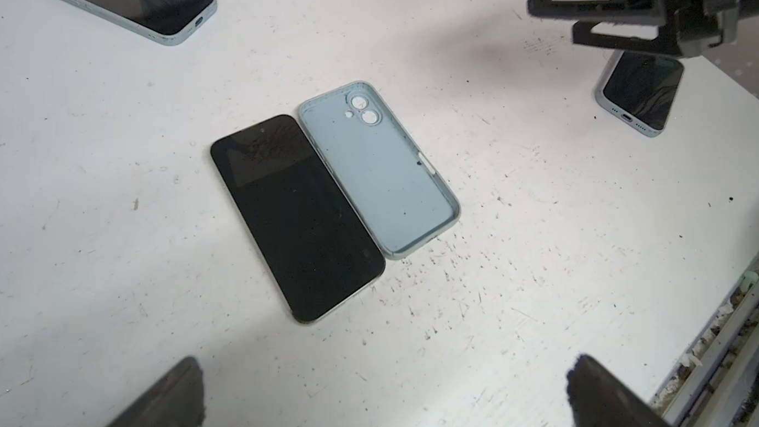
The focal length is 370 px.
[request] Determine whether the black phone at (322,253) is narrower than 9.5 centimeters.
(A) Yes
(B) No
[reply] A
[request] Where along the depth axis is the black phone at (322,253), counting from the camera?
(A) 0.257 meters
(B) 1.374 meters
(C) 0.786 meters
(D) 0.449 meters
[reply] A
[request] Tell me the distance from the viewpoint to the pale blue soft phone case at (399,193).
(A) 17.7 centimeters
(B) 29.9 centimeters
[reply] B
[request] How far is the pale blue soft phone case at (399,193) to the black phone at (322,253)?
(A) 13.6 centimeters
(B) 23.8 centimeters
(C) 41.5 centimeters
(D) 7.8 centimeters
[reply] D
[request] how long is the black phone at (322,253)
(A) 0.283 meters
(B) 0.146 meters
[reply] B
